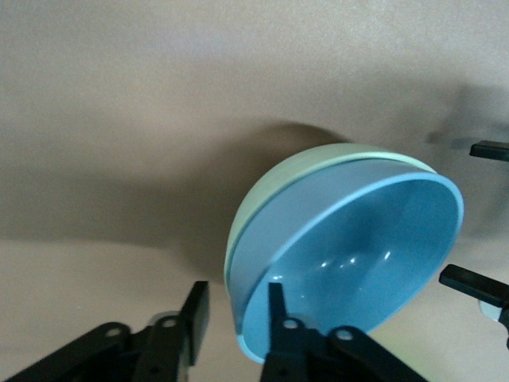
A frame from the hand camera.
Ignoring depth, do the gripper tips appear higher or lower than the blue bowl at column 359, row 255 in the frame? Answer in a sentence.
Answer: In the frame, the gripper tips appear lower than the blue bowl at column 359, row 255.
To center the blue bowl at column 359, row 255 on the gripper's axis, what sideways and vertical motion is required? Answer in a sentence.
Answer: Move 83 mm right and 14 mm up to align with the blue bowl at column 359, row 255.
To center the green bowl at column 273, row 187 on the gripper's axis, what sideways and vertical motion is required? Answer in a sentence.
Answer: Move 18 mm right and 67 mm up to align with the green bowl at column 273, row 187.
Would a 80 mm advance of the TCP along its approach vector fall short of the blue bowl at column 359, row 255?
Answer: no
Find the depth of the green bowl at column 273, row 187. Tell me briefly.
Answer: Somewhere near 148 mm.
